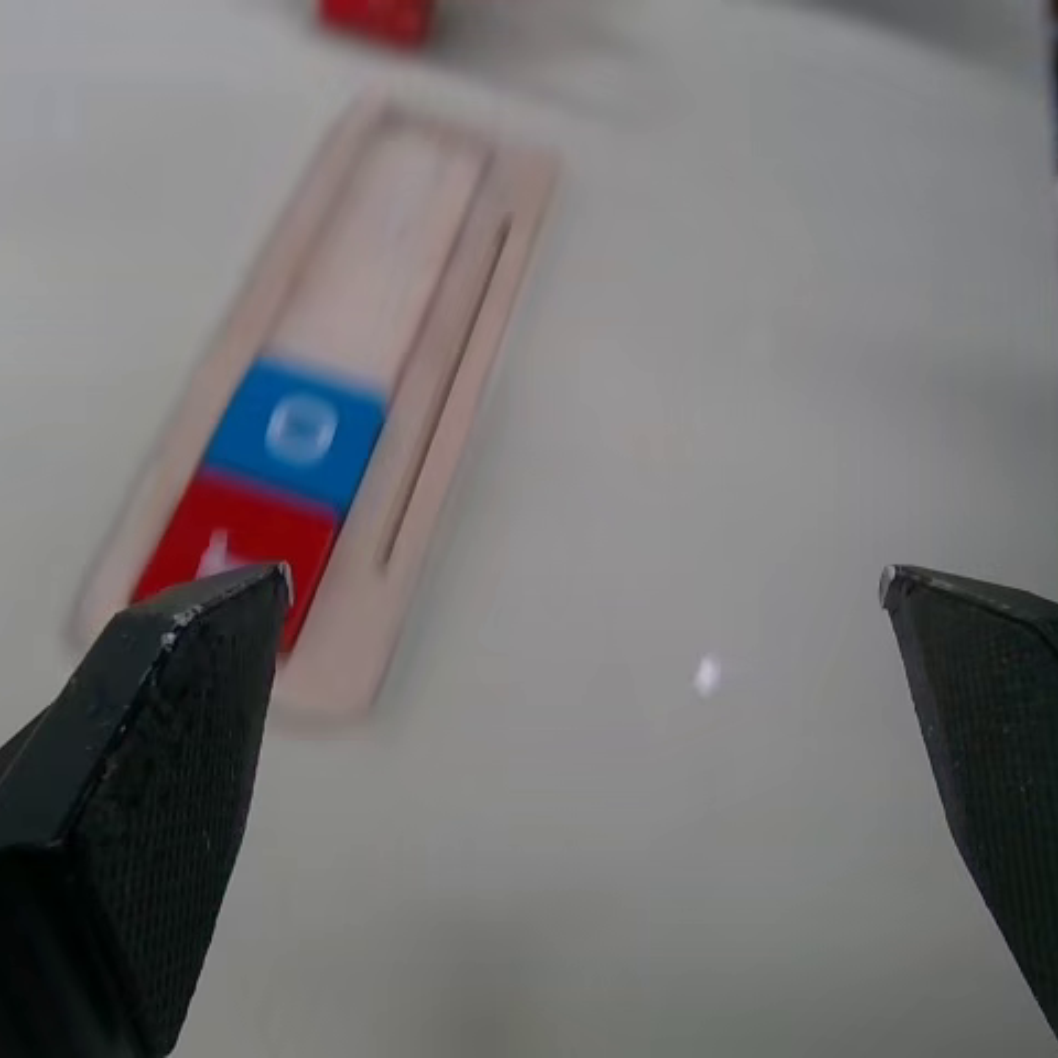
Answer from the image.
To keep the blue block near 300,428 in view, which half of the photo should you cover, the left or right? Right.
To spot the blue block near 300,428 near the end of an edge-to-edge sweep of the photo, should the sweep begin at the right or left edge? Right.
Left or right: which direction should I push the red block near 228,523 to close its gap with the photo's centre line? Right.
